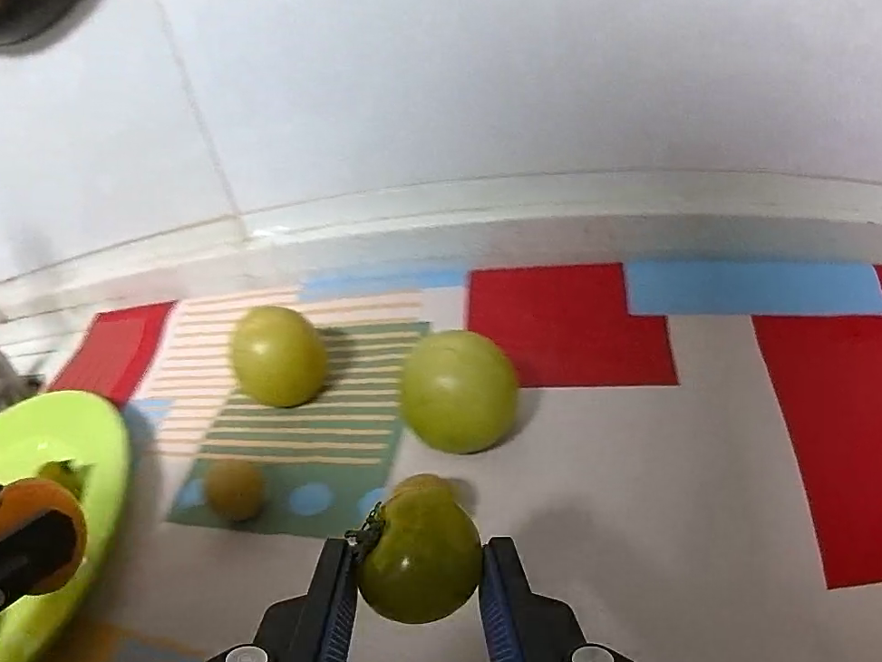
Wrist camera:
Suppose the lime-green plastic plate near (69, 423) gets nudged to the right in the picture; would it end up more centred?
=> yes
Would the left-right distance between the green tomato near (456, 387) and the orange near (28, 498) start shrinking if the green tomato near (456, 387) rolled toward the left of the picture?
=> yes
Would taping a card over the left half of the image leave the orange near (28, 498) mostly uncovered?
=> no
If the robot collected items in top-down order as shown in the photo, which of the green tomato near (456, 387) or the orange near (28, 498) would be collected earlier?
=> the green tomato
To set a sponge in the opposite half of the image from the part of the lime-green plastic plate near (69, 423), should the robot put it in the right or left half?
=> right
